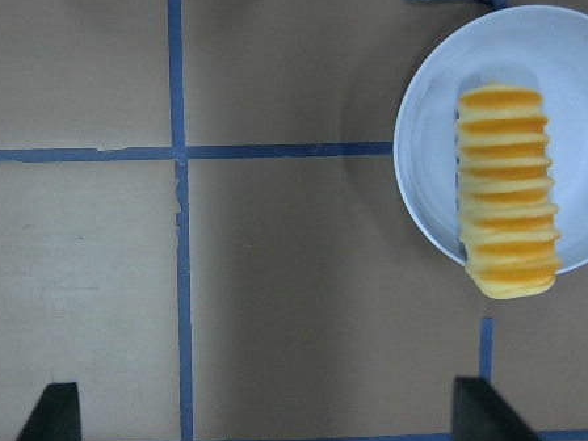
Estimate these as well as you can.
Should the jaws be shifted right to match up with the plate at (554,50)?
Yes
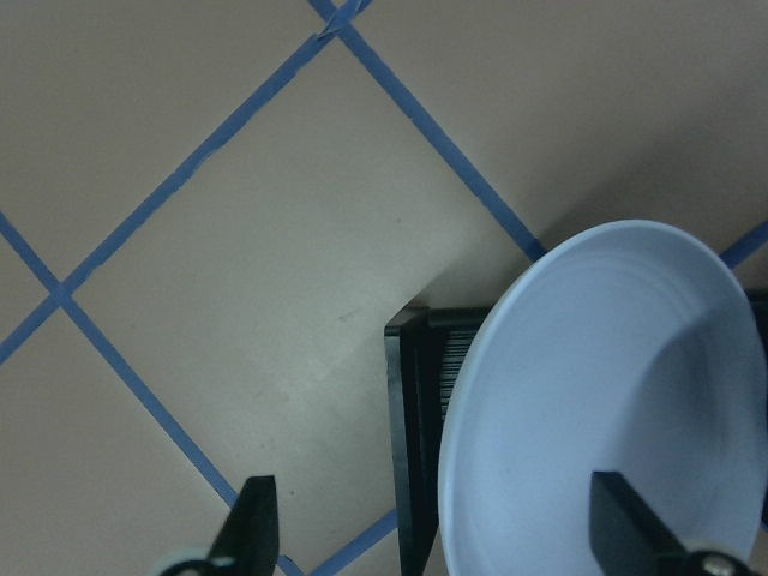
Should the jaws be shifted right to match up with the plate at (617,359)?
Yes
